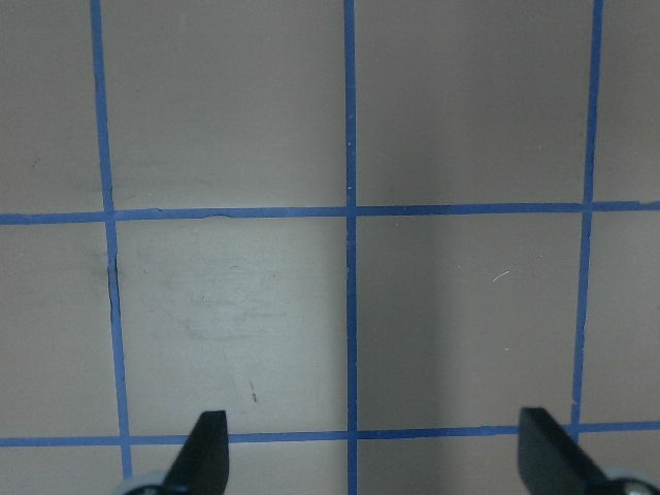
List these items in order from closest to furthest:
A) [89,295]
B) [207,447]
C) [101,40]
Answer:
1. [207,447]
2. [101,40]
3. [89,295]

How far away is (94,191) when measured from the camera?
47.1 centimetres

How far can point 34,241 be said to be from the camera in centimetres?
47.6

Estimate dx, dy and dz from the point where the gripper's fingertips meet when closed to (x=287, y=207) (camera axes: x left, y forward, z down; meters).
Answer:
(0.059, 0.317, -0.097)

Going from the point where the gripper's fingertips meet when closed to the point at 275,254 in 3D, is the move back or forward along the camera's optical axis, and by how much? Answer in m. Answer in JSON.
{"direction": "forward", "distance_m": 0.323}

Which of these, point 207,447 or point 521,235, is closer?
point 207,447

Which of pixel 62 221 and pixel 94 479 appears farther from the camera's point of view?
pixel 94 479

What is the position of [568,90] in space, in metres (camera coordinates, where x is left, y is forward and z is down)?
(-0.232, 0.471, -0.155)

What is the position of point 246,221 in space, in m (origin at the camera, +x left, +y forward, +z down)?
(0.088, 0.479, -0.025)

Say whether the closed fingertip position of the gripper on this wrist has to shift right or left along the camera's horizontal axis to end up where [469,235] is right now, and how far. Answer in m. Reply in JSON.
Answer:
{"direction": "right", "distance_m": 0.126}

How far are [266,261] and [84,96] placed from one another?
0.237 m

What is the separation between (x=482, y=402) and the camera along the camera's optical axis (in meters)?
0.509

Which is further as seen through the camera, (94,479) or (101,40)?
(94,479)

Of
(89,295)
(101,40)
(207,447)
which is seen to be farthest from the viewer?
(89,295)

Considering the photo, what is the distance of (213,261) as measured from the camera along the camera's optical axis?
48.3 cm

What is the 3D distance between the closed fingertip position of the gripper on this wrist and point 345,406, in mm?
362

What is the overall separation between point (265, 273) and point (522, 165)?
281mm

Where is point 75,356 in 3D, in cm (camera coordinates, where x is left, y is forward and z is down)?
(26.7, 49.1, 11.3)

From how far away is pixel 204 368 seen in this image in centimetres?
49.6

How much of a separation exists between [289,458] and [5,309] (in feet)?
1.084

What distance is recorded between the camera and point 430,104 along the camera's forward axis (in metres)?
0.470

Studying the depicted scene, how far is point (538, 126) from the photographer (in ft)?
1.557

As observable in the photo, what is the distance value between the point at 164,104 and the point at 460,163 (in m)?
0.296

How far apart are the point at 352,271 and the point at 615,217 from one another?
27.5 centimetres

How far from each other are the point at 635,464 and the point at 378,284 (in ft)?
1.154

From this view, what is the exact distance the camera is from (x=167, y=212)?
476mm

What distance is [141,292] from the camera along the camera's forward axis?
1.591 feet
